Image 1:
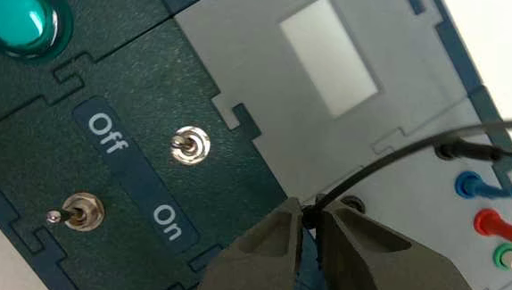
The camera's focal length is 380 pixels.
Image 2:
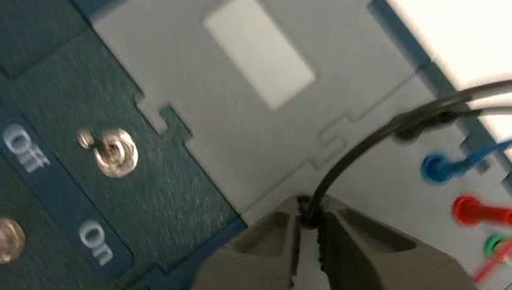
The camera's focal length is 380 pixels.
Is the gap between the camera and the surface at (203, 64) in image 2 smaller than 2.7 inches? no
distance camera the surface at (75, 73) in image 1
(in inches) 6 inches
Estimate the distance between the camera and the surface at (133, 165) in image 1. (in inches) 7 inches
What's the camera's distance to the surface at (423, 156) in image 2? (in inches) 6 inches
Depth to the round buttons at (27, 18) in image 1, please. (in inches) 6 inches
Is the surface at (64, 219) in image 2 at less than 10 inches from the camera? yes
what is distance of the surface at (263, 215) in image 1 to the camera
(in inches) 7 inches
